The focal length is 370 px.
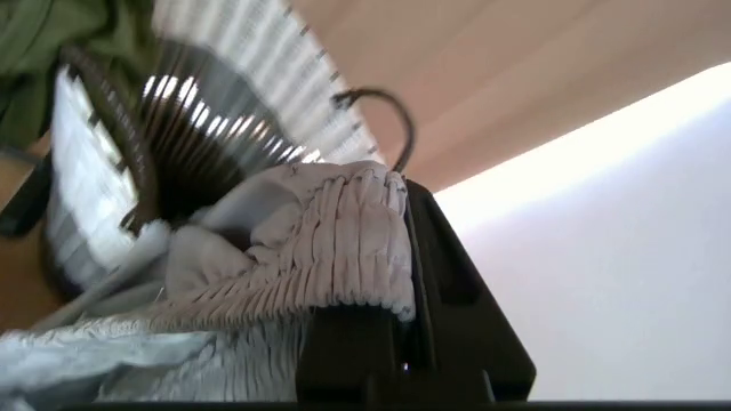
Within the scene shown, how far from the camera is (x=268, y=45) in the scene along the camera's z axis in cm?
51.8

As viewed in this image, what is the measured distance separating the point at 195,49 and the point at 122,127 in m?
0.291

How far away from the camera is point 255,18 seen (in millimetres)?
497

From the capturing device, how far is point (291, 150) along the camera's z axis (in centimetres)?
58.6

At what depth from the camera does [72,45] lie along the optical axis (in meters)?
0.256

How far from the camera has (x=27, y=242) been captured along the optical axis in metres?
0.532

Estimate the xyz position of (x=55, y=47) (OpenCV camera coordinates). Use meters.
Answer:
(-0.213, -0.111, 0.256)

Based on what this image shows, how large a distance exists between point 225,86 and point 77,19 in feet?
1.020

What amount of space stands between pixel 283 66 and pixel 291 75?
0.055 ft

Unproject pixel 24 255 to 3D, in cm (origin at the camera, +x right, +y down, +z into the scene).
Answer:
(-48.4, 6.9, 52.8)

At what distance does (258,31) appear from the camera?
1.665 ft

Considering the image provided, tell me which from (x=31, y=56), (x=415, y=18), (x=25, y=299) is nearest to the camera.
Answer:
(x=31, y=56)

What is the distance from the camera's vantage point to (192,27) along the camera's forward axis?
0.492m

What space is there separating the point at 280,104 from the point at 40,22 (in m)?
0.331

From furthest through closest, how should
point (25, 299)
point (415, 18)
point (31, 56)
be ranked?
point (415, 18), point (25, 299), point (31, 56)

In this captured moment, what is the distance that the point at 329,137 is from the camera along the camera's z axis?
0.549 meters

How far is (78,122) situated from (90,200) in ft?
0.242

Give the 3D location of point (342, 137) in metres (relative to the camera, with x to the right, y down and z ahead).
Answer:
(-0.029, -0.099, 0.535)

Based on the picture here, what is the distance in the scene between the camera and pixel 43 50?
25.6 centimetres

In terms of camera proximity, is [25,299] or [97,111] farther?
[25,299]

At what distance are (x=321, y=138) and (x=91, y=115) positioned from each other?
319 millimetres

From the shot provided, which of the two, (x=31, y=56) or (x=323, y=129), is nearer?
(x=31, y=56)
